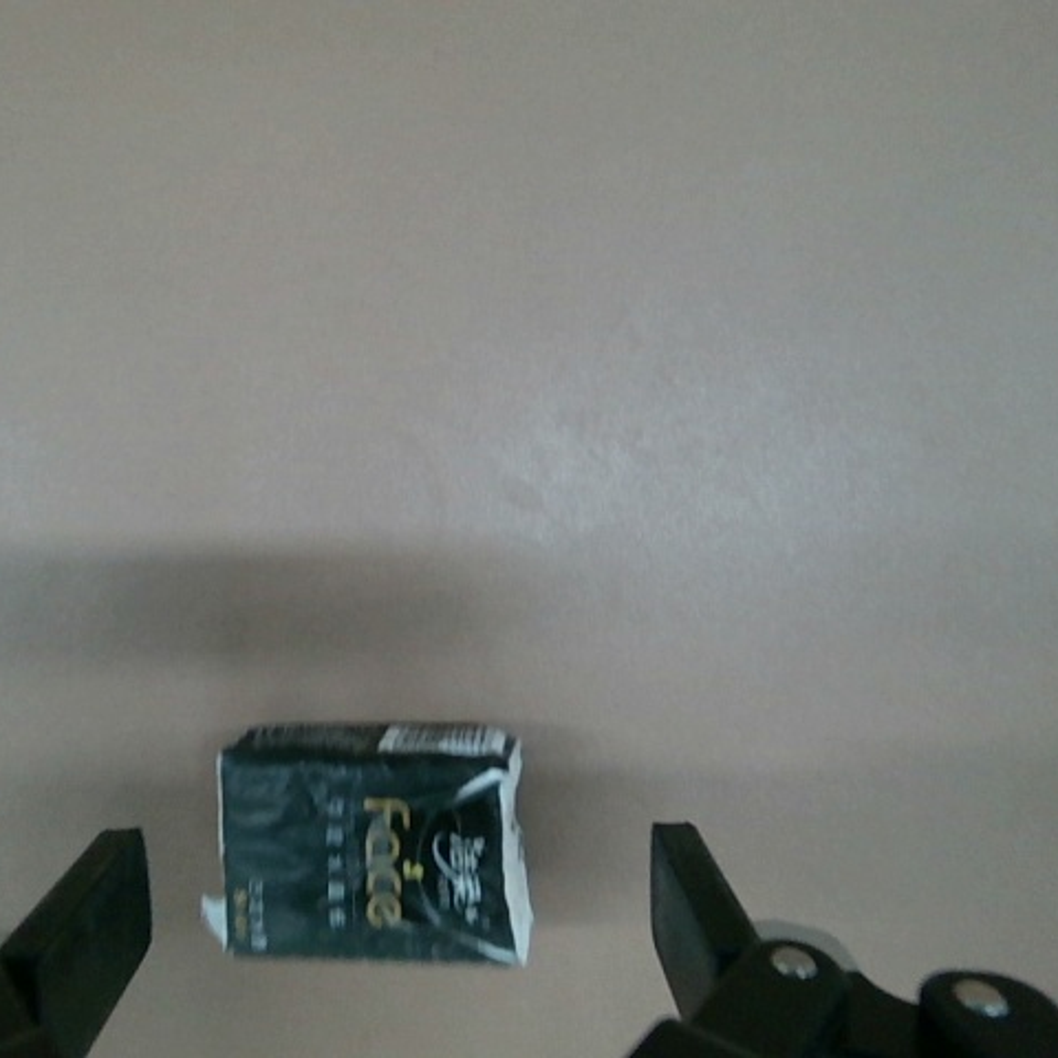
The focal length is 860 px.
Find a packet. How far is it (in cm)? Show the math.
Pixel: (369, 871)
Endpoints: (367, 956), (376, 723)
Size in the image = sqrt((376 - 367)^2 + (956 - 723)^2) = 233 px
Physical size: about 5.5 cm
Distance from the camera = focal length * physical size / size in the image = 860 * 5.5 / 233 = 20.3 cm
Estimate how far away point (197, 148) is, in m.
0.226
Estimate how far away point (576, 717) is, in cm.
22.7
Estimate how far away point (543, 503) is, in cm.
22.6
